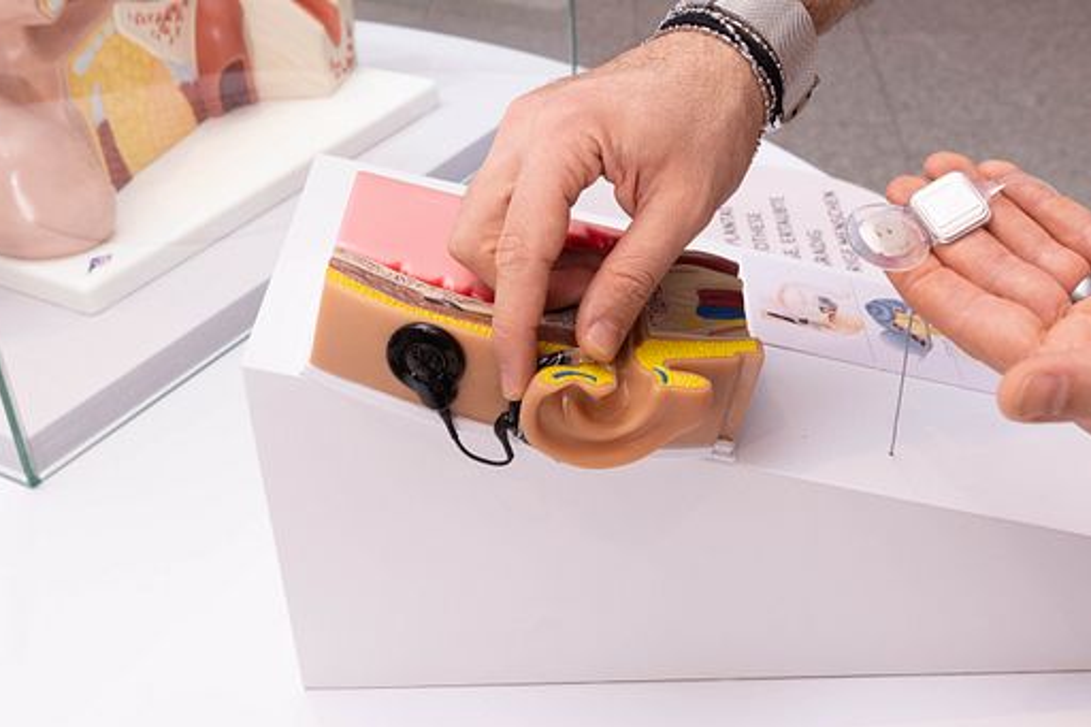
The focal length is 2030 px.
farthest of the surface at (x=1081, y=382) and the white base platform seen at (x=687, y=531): the white base platform seen at (x=687, y=531)
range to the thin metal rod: 0.77 metres
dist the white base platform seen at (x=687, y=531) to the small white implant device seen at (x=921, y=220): 0.16 metres
